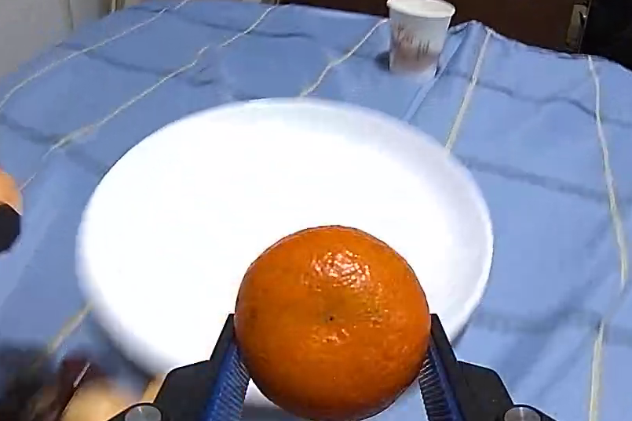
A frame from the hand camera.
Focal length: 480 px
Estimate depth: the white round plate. About 30.8 centimeters.
